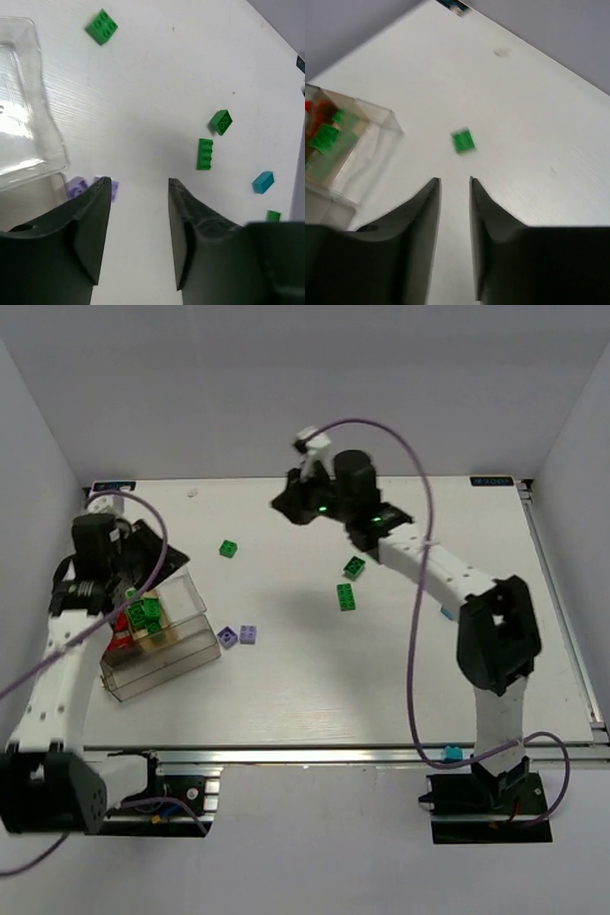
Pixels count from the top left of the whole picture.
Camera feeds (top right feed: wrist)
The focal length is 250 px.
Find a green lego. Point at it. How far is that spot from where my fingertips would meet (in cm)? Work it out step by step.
Where the fingertips would meet: at (454, 184), depth ≈ 14.9 cm
Green lego: at (462, 140), depth ≈ 41.7 cm
Ahead = object depth - fingertip depth = 41.7 - 14.9 = 26.8 cm
Right of the fingertips ≈ 0.2 cm
Down from the fingertips ≈ -4.2 cm
Distance = √(ahead² + right² + down²) = √(26.8² + 0.2² + (-4.2)²) = 27.1 cm
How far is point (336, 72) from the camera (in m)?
0.575
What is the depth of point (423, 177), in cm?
42.0
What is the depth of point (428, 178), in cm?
41.5
